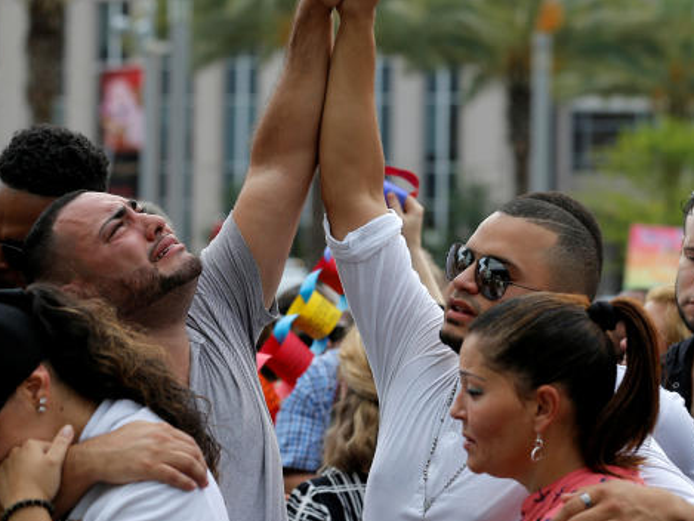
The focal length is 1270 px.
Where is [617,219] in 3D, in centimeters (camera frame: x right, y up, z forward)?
(728, 109, 3418)

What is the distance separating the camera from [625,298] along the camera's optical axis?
106 inches

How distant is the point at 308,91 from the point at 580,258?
0.82m

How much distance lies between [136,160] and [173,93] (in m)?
24.8

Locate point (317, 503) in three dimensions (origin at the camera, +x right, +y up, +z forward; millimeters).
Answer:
(-98, -807, 4219)

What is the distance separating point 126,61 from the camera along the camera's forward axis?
46357 millimetres

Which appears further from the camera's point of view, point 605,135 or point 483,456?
point 605,135

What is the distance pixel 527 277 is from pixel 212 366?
2.65 ft

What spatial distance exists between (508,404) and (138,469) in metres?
0.80

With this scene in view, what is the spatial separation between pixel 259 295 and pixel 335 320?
2.56m

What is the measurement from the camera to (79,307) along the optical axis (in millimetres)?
2468

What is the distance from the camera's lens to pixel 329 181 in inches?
128

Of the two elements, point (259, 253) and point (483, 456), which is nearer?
point (483, 456)

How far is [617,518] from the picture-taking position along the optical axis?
242 centimetres

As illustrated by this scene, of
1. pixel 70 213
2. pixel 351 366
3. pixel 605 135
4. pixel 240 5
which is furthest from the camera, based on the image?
pixel 605 135

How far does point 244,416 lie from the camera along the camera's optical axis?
3.08 meters

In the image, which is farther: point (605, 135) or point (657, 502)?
point (605, 135)

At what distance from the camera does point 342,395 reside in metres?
4.61

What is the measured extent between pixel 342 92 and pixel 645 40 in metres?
26.7

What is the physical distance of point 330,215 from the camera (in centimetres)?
325

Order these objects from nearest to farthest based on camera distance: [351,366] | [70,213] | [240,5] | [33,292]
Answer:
[33,292]
[70,213]
[351,366]
[240,5]

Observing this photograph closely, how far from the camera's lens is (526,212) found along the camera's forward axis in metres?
3.25

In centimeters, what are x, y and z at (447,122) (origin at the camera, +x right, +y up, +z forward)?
(349, 480, 4403)
